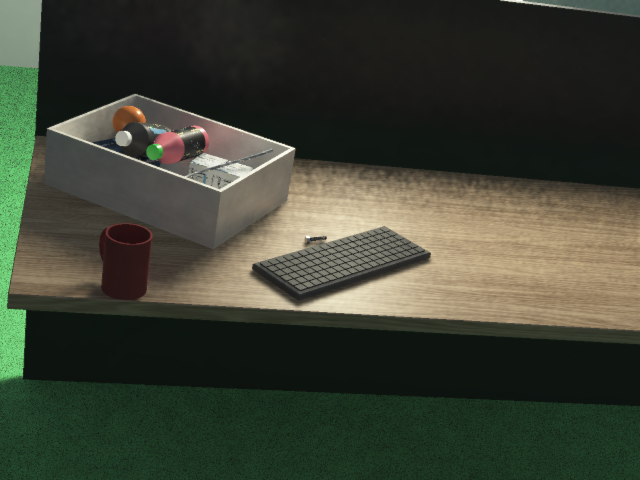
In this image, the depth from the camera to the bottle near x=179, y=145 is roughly 2.19 meters.
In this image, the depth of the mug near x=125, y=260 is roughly 1.86 meters.
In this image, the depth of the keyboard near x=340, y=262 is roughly 2.11 meters.
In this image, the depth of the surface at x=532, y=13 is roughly 2.69 meters.
